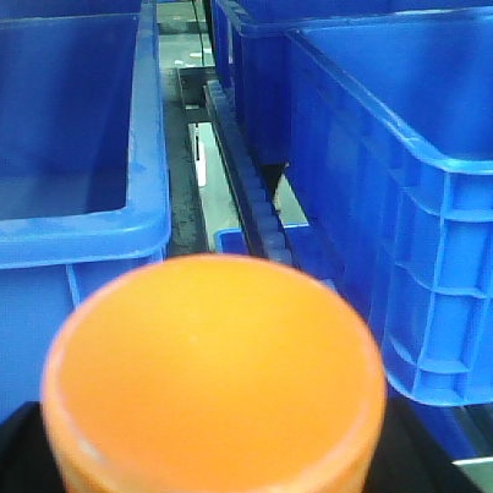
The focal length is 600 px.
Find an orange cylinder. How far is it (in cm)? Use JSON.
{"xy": [213, 392], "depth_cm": 7.7}
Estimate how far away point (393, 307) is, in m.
0.374
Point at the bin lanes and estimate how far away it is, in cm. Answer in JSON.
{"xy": [250, 197], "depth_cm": 63.3}
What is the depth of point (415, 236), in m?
0.335
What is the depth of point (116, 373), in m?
0.080
